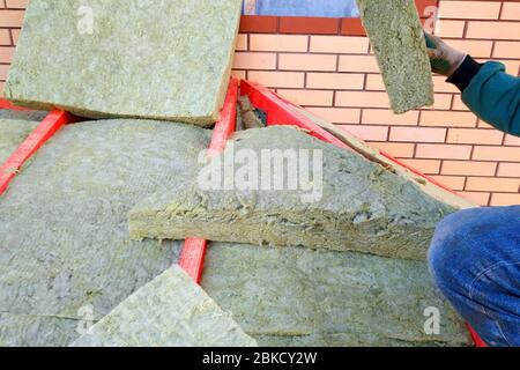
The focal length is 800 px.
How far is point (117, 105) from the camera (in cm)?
290.8
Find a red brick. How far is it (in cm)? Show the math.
Pixel: (309, 26)
Opposite edges: (280, 24), (339, 26)
Size in pixels = √((339 − 280)² + (26 − 24)²) = 59 px
Physical size ≈ 23.4 cm
Depth = focal length × physical size / size in pixels = 800 × 23.4 / 59 = 317.3 cm
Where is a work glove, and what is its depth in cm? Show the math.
Pixel: (443, 56)
Opposite edges: (424, 32), (455, 69)
Size in pixels = √((455 − 424)² + (69 − 32)²) = 48 px
Physical size ≈ 14.7 cm
Depth = focal length × physical size / size in pixels = 800 × 14.7 / 48 = 245.0 cm
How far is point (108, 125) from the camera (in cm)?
288.4
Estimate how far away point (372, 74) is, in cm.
324.6
